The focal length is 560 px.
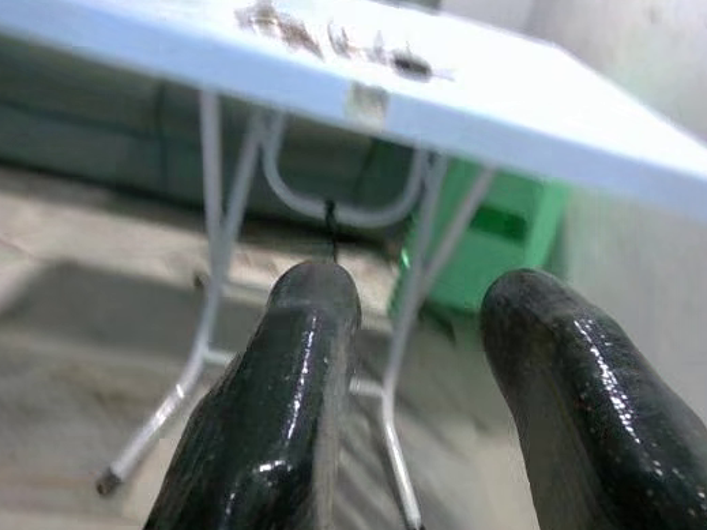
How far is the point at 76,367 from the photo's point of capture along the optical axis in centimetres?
105.3

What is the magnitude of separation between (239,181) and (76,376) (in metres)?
0.469

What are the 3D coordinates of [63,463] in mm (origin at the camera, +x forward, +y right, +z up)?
(905, -451, -310)

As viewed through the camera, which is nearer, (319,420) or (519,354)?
(319,420)

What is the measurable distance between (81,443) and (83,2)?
0.736 m

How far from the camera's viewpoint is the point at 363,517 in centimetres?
92.4

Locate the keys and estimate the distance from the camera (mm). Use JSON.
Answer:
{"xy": [331, 37], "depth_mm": 547}

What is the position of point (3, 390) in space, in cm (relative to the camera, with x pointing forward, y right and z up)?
(98.1, -59.0, -21.1)

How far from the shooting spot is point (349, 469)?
994 millimetres

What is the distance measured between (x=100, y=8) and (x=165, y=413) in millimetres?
667

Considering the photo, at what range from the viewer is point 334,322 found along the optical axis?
0.079 meters

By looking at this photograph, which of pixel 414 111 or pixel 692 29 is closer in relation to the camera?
pixel 414 111

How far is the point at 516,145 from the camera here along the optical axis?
0.457 meters

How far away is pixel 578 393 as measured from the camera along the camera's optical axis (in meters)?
0.066

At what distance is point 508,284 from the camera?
3.75 inches

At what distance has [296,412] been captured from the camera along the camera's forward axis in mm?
62

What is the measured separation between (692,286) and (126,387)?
3.249 ft

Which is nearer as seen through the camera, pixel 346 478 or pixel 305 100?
pixel 305 100
